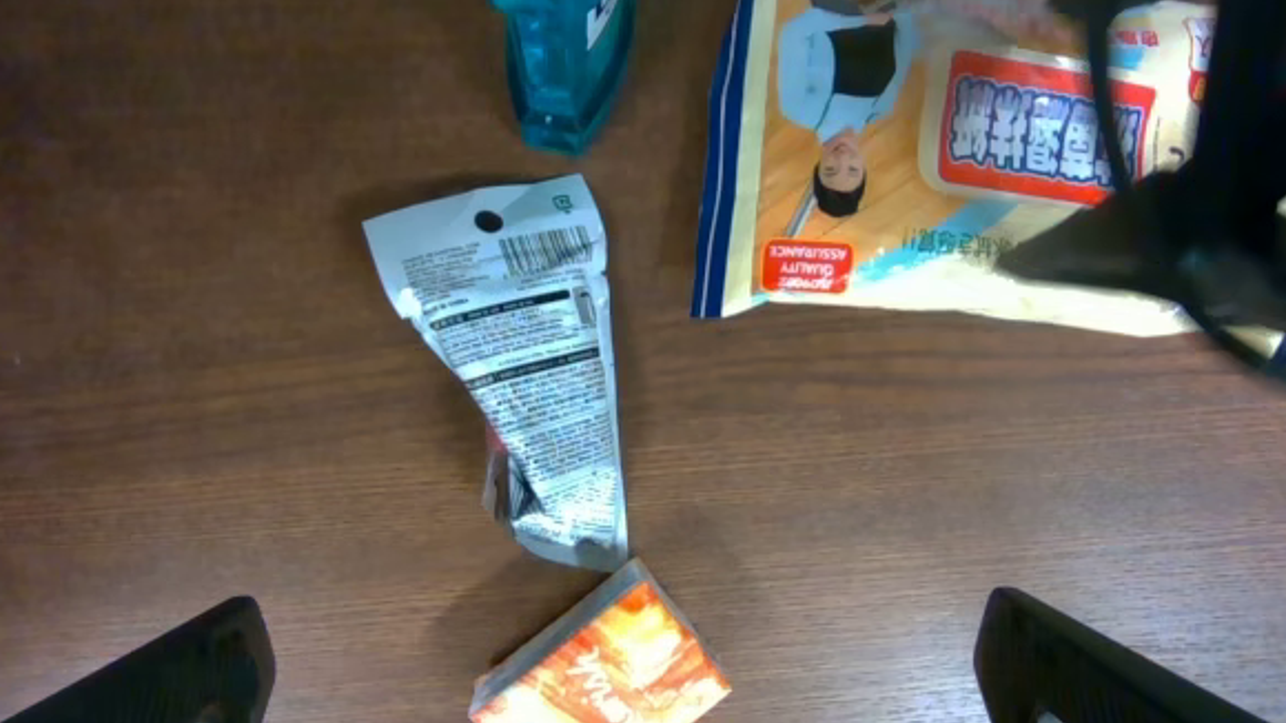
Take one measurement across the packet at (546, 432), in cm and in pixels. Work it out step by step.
True span ≈ 13.7 cm
Opposite edges: (472, 192), (588, 567)
Span in pixels = √((588 − 472)² + (567 − 192)²) = 393 px
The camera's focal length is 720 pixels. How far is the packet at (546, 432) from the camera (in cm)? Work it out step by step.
Depth = focal length × true span / span in pixels = 720 × 13.7 / 393 = 25.1 cm
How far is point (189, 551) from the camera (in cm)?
25.4
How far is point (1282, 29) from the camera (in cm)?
14.3
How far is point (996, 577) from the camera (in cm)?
27.6
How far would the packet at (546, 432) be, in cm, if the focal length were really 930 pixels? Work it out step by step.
Depth = focal length × true span / span in pixels = 930 × 13.7 / 393 = 32.4 cm
